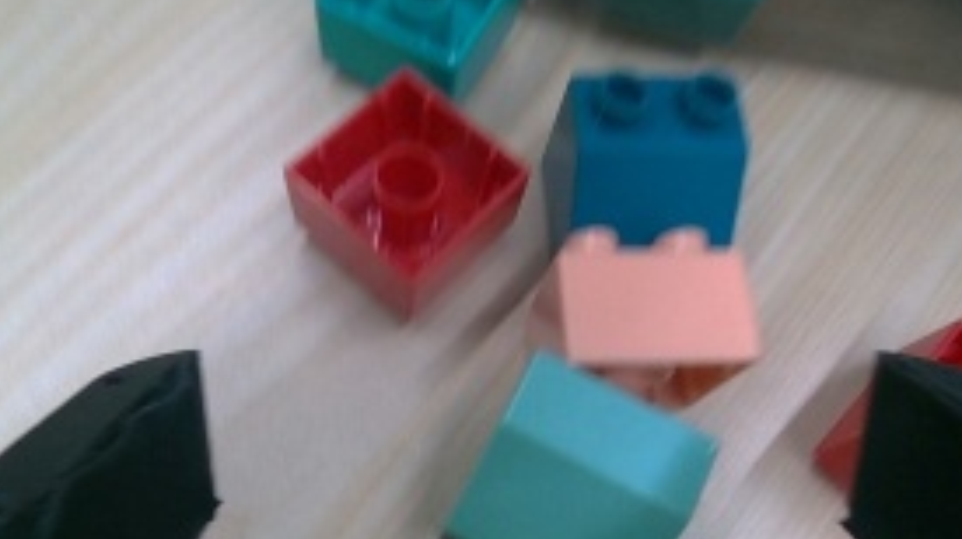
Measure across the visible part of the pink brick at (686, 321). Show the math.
Physical size ≈ 3.5 cm
Edge pixels: (558, 259), (756, 355)
Size in the image = √((756 − 558)² + (355 − 259)²) = 220 px
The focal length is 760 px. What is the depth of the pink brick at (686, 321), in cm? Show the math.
Depth = focal length × physical size / size in the image = 760 × 3.5 / 220 = 12.1 cm
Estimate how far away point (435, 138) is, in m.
0.146
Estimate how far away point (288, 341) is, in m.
0.148
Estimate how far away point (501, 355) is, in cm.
15.1
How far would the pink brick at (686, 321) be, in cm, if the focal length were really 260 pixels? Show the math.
Depth = focal length × physical size / size in the image = 260 × 3.5 / 220 = 4.1 cm
